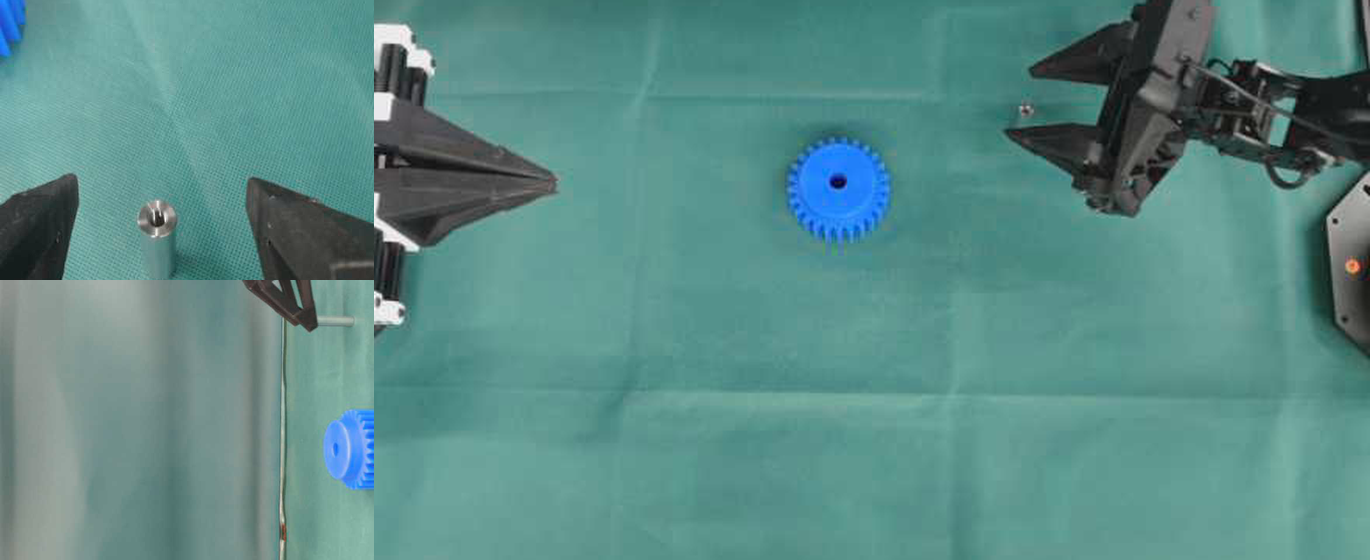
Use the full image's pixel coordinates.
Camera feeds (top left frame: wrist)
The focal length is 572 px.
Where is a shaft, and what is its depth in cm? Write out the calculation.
Location: (158, 240)
Endpoints: (141, 240), (175, 240)
Size in the image = 175 - 141 = 34 px
Physical size ≈ 1.1 cm
Distance = focal length × physical size / size in the image = 572 × 1.1 / 34 = 18.5 cm
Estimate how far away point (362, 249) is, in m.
0.101
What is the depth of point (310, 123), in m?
0.240
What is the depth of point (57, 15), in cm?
26.8
